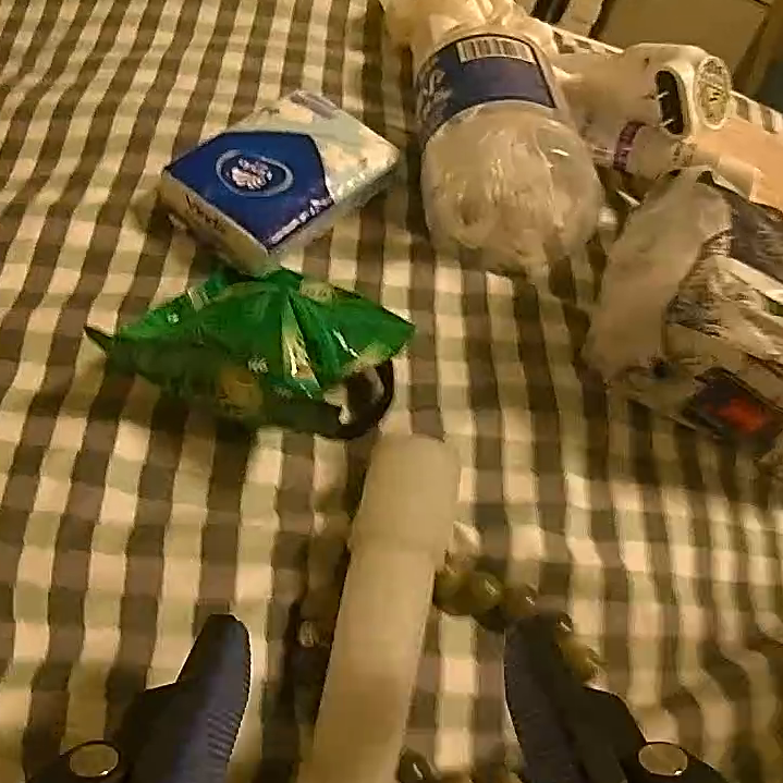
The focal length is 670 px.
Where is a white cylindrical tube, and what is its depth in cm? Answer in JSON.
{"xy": [379, 665], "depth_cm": 14.5}
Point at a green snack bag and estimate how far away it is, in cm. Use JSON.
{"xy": [259, 350], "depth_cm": 16.1}
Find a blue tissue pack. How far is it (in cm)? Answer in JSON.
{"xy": [281, 175], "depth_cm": 20.5}
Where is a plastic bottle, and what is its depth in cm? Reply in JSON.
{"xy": [499, 154], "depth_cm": 20.3}
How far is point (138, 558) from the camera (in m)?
0.160
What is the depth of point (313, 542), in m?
0.171
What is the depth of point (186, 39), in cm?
26.1
